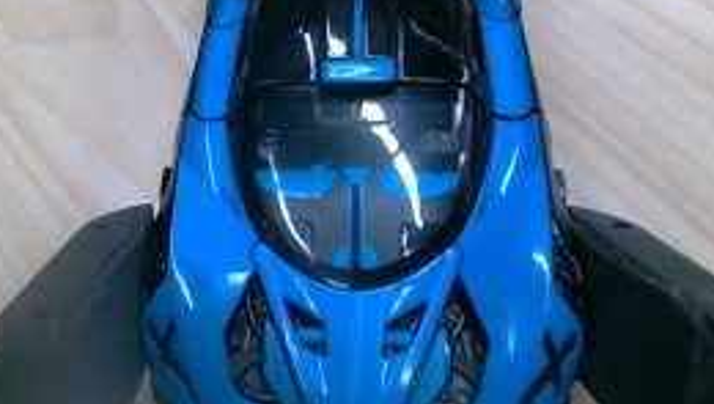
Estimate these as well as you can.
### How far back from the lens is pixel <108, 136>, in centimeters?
13.2

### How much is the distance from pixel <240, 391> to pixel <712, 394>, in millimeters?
53

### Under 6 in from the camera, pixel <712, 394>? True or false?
True.

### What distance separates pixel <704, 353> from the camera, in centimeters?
6.6

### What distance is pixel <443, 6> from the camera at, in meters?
0.088

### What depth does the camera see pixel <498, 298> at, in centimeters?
7.8

